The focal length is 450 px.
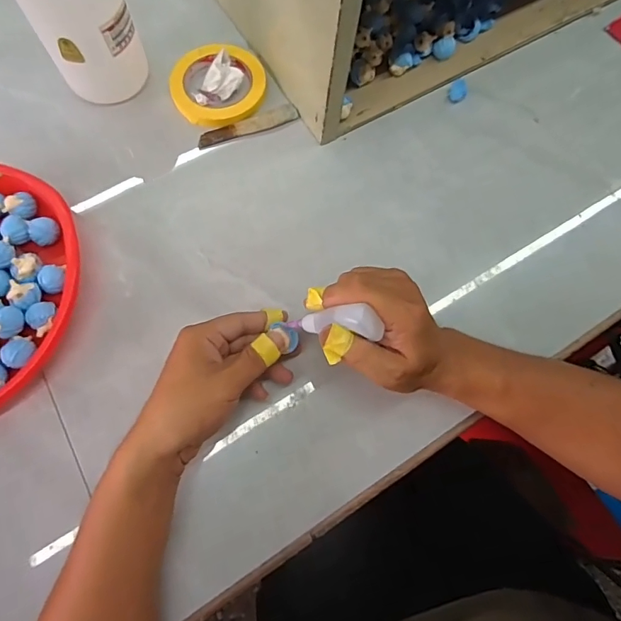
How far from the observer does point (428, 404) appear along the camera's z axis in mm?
422

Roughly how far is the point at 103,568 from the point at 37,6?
18.21 inches

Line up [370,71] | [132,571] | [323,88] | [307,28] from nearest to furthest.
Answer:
1. [132,571]
2. [307,28]
3. [323,88]
4. [370,71]

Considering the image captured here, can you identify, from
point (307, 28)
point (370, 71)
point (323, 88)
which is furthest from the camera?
point (370, 71)

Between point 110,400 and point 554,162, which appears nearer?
point 110,400

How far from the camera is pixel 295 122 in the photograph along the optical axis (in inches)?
19.35

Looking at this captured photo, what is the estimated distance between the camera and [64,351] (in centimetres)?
42.5

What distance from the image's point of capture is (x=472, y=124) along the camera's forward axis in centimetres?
51.0

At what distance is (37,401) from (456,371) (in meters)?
0.366

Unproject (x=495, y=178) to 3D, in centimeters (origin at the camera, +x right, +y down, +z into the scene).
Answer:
(21.0, -15.4, 50.3)

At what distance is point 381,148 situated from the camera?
0.495 metres

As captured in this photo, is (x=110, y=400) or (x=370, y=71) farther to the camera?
(x=370, y=71)

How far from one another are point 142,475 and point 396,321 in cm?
21.0

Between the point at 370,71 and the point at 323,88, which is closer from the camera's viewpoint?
the point at 323,88

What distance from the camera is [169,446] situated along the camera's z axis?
336 mm

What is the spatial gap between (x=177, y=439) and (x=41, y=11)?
399 mm

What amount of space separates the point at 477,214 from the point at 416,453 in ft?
0.851

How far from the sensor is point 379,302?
0.331 meters

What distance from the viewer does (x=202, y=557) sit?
39.1 centimetres

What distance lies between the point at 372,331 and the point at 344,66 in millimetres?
240

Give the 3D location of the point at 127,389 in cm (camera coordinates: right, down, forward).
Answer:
(-16.6, 6.7, 41.4)

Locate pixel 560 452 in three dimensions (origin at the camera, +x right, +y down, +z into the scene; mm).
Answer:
(210, 115, 407)

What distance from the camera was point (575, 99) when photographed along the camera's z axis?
20.33 inches
